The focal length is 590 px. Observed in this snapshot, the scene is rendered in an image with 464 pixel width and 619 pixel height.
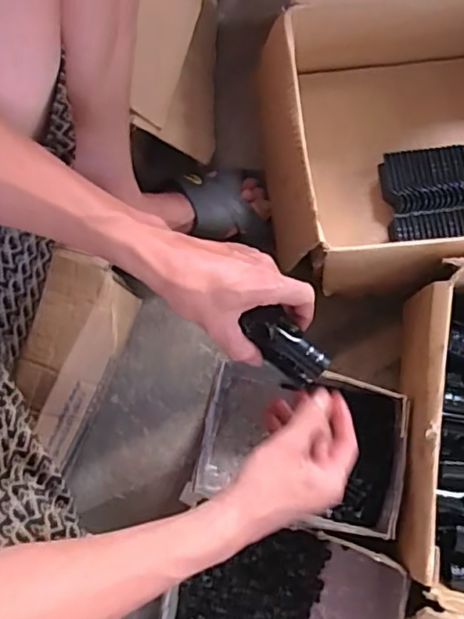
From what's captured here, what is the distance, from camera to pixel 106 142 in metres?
0.563

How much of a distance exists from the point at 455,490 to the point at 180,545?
279mm

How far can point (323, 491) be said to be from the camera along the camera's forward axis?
0.469 metres

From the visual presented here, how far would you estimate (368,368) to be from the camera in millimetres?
670

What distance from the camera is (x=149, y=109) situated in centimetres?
62.4

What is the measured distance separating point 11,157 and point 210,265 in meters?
0.157

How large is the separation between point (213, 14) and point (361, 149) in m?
0.266

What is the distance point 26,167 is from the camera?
40.7 centimetres

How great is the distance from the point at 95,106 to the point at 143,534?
14.12 inches

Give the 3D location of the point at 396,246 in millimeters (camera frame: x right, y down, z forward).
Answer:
(162, -62, 561)

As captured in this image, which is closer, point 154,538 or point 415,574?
point 154,538

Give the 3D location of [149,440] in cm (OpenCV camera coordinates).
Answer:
(-8.8, 14.2, 66.7)

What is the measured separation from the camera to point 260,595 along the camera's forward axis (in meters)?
0.602

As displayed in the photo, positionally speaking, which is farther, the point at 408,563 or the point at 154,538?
the point at 408,563

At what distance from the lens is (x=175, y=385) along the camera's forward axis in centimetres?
68.2

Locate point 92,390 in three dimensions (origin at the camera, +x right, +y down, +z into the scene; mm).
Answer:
(-136, 78, 602)

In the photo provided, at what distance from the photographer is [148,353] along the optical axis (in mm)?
698

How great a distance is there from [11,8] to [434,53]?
532mm

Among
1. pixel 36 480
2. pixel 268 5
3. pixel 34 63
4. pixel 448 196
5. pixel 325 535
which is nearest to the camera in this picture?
pixel 34 63

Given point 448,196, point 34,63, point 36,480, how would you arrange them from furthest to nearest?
point 448,196 > point 36,480 > point 34,63

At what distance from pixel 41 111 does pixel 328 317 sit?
0.379 metres

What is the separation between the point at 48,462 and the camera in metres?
0.502

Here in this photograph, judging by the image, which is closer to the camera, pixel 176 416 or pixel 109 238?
pixel 109 238
